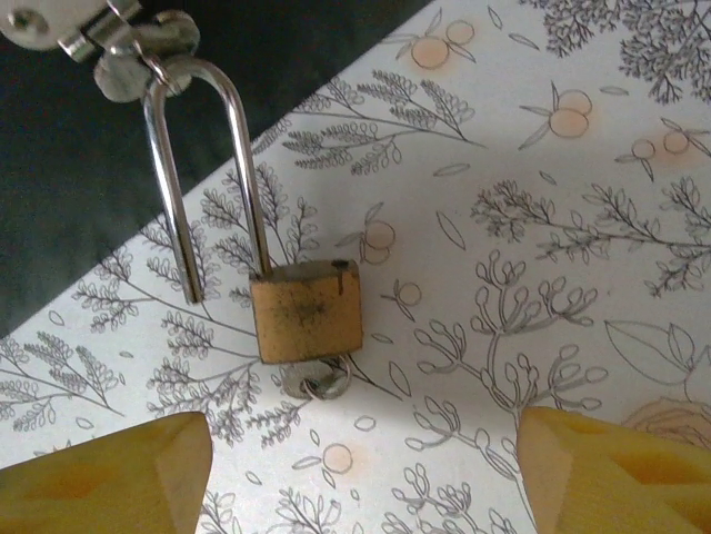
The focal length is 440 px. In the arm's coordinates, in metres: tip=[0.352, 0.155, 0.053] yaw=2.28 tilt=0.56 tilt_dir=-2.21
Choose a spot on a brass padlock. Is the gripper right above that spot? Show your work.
Brass padlock: at (307, 303)
Going straight down, the gripper lands at: (380, 397)
Gap right in the picture ~ -0.018 m
Gap up in the picture ~ 0.028 m
Picture right, in the arm's axes = (cos(yaw), sin(yaw)) = (cos(2.28), sin(2.28)) = (-0.651, 0.759)
Picture up, in the arm's axes = (-sin(yaw), cos(yaw)) = (-0.759, -0.651)
Move = gap right * picture right + gap up * picture up = -0.018 * (-0.651, 0.759) + 0.028 * (-0.759, -0.651) = (-0.010, -0.032) m
Target = tip + move = (0.352, 0.155) + (-0.010, -0.032) = (0.342, 0.123) m
Length of the move = sqrt((-0.010)**2 + (-0.032)**2) = 0.034 m
Lined up (within 0.02 m)? 0.034 >= 0.02, so no
